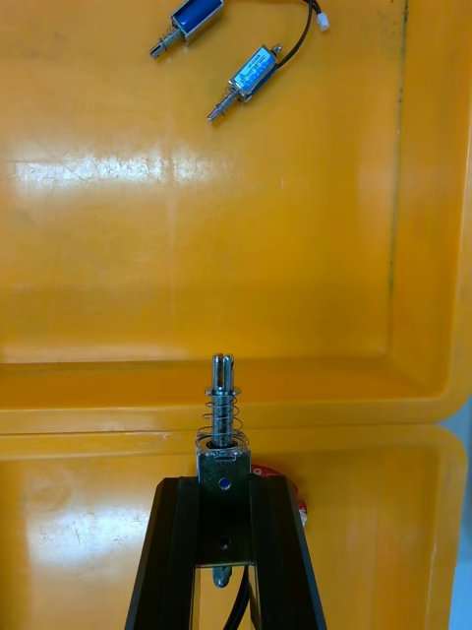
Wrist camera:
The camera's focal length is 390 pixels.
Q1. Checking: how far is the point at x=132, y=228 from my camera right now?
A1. 257 millimeters.

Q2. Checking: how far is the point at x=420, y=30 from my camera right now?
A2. 229 millimeters.

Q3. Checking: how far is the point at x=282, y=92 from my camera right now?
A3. 246 millimeters.

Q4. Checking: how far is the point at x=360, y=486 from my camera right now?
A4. 292 millimeters.

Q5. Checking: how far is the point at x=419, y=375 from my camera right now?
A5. 235 millimeters.

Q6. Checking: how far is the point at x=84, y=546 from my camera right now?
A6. 294 millimeters.

